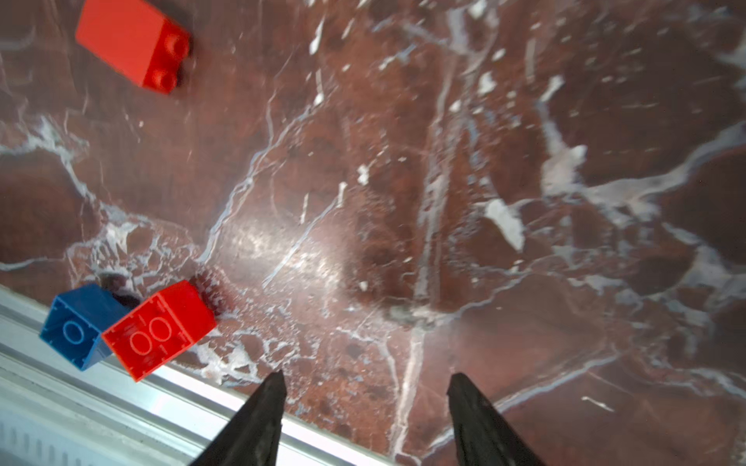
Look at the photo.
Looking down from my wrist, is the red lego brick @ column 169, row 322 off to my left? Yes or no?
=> Yes.
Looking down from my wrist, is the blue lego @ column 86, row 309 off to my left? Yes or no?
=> Yes.
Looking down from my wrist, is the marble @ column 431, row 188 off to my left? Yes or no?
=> No.
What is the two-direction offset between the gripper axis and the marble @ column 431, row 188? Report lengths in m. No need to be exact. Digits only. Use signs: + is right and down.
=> (0.04, -0.05)
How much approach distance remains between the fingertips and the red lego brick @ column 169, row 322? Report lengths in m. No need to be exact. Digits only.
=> 0.04
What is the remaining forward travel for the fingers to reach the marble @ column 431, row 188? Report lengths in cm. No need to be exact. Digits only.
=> 6
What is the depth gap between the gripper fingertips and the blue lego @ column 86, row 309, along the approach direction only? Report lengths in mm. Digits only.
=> 54
